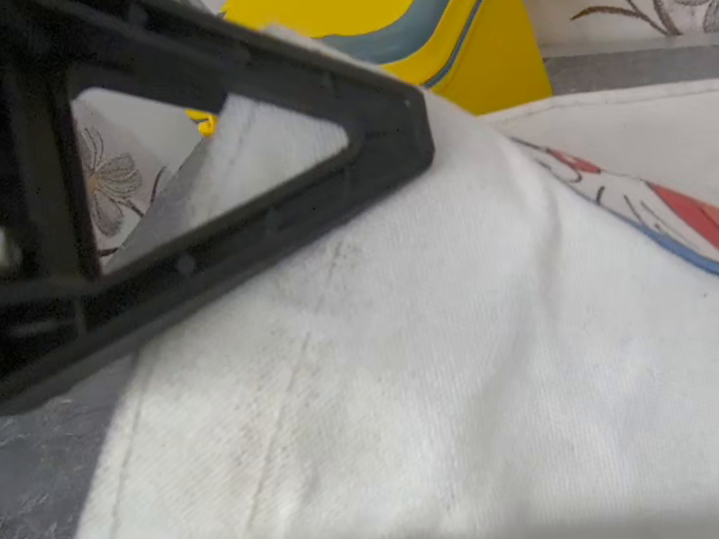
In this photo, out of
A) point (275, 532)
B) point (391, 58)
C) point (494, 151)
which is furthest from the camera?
point (391, 58)

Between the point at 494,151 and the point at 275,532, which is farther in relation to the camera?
the point at 494,151

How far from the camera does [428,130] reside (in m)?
0.13

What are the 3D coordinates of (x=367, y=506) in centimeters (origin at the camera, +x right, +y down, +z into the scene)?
(0.3, 4.0, 12.0)

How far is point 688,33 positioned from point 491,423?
51.7 cm

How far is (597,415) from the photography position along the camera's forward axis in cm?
14.4

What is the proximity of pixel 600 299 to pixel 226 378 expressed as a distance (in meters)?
0.08

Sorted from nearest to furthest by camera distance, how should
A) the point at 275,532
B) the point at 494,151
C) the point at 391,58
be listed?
the point at 275,532 → the point at 494,151 → the point at 391,58

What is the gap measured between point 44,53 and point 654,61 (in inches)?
19.55

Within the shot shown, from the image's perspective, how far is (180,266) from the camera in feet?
0.37

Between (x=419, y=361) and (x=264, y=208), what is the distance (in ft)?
0.13

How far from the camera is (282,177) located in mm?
128

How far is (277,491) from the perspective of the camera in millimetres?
118

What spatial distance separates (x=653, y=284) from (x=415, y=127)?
7.2 cm

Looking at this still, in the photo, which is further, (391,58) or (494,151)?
(391,58)

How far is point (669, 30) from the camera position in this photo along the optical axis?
538 mm

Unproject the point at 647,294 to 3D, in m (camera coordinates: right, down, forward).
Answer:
(0.071, 0.005, 0.153)

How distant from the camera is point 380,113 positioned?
129 mm

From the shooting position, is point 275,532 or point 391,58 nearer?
point 275,532

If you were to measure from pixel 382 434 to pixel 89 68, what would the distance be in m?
0.07

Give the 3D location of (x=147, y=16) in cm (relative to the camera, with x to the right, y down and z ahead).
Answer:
(-3.1, -3.7, 11.8)

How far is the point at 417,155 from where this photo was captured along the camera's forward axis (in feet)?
0.42

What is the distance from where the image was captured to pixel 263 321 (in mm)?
124
